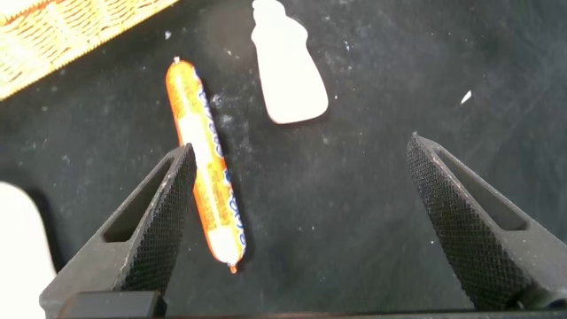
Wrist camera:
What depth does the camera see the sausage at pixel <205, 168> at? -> 21.6cm, roughly.
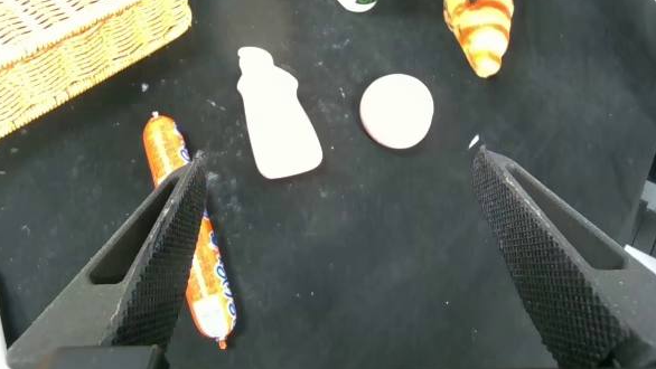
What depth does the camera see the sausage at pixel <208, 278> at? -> 23.7cm, roughly.
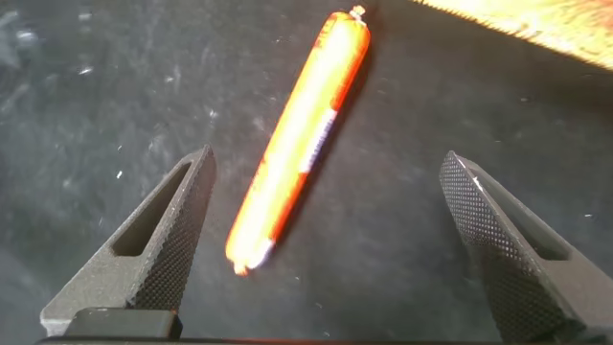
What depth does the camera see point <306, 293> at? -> 22.2cm, roughly.
